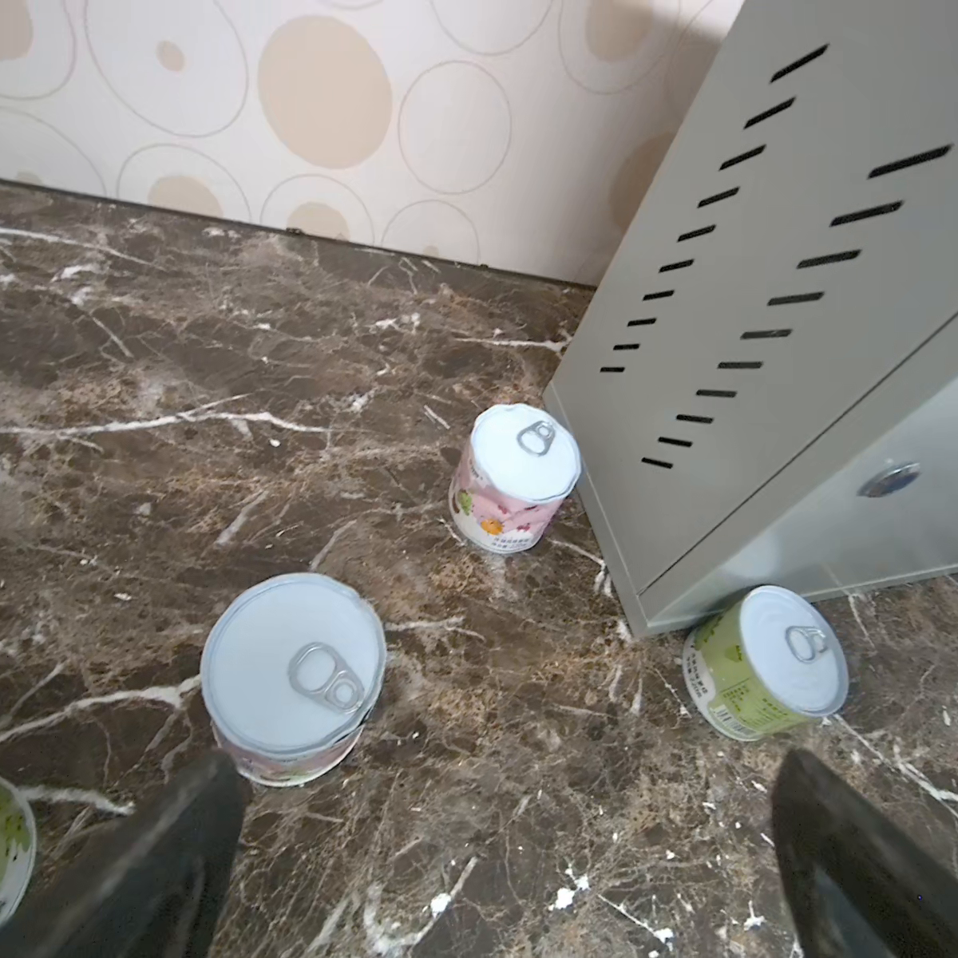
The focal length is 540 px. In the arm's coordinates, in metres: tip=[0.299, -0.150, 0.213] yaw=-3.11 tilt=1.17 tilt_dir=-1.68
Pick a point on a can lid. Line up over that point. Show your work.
Can lid: pixel (295, 653)
Where the gripper would land: (356, 886)
Offset right in the picture ~ -0.045 m
Offset up in the picture ~ 0.073 m
Picture right, in the arm's axes = (cos(yaw), sin(yaw)) = (cos(-3.11), sin(-3.11)) = (-1.000, -0.032)
Picture up, in the arm's axes = (-sin(yaw), cos(yaw)) = (0.032, -1.000)
Move = offset right * picture right + offset up * picture up = -0.045 * (-1.000, -0.032) + 0.073 * (0.032, -1.000) = (0.047, -0.072) m
Target = tip + move = (0.299, -0.150) + (0.047, -0.072) = (0.346, -0.222) m
Length of the move = sqrt(0.047**2 + (-0.072)**2) = 0.086 m
Lined up before moving (within 0.02 m)? 0.086 >= 0.02, so no
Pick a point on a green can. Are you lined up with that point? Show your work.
Green can: pixel (763, 660)
Where the gripper would land: (356, 886)
Offset right in the picture ~ 0.210 m
Offset up in the picture ~ 0.099 m
Picture right, in the arm's axes = (cos(yaw), sin(yaw)) = (cos(-3.11), sin(-3.11)) = (-1.000, -0.032)
Picture up, in the arm's axes = (-sin(yaw), cos(yaw)) = (0.032, -1.000)
Move = offset right * picture right + offset up * picture up = 0.210 * (-1.000, -0.032) + 0.099 * (0.032, -1.000) = (-0.207, -0.106) m
Target = tip + move = (0.299, -0.150) + (-0.207, -0.106) = (0.092, -0.256) m
Length of the move = sqrt((-0.207)**2 + (-0.106)**2) = 0.233 m
Lined up (within 0.02 m)? 0.233 >= 0.02, so no
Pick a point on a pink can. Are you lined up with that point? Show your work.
Pink can: pixel (519, 467)
Where the gripper would land: (356, 886)
Offset right in the picture ~ 0.060 m
Offset up in the picture ~ 0.197 m
Picture right, in the arm's axes = (cos(yaw), sin(yaw)) = (cos(-3.11), sin(-3.11)) = (-1.000, -0.032)
Picture up, in the arm's axes = (-sin(yaw), cos(yaw)) = (0.032, -1.000)
Move = offset right * picture right + offset up * picture up = 0.060 * (-1.000, -0.032) + 0.197 * (0.032, -1.000) = (-0.054, -0.199) m
Target = tip + move = (0.299, -0.150) + (-0.054, -0.199) = (0.245, -0.349) m
Length of the move = sqrt((-0.054)**2 + (-0.199)**2) = 0.206 m
Lined up (within 0.02 m)? 0.206 >= 0.02, so no
